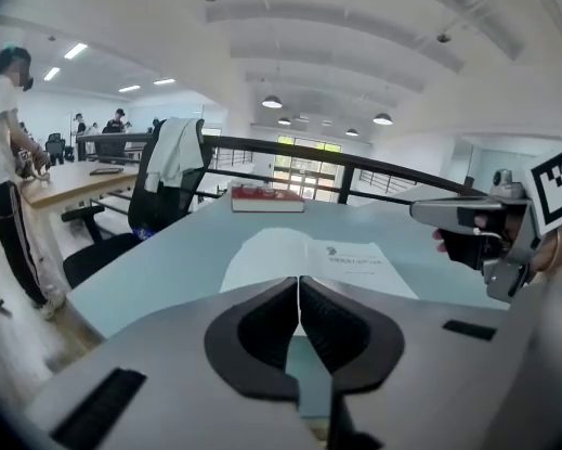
The spot at pixel column 403, row 106: how much farther than the book at pixel column 310, row 259? [meters] Answer in JSON.
Answer: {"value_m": 3.18}
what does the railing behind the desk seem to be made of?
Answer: it seems to be made of dark-painted metal.
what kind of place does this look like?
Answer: it looks like a big, bright indoor workspace with white walls and a curved-looking ceiling.
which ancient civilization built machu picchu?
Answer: the inca
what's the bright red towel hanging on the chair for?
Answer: the cloth draped over the chair is actually white or pale, not red, and it's not clear what it's for.
The spot at pixel column 350, row 221 or the spot at pixel column 440, row 204, farther from camera? Answer in JSON.
Answer: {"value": "spot at pixel column 350, row 221"}
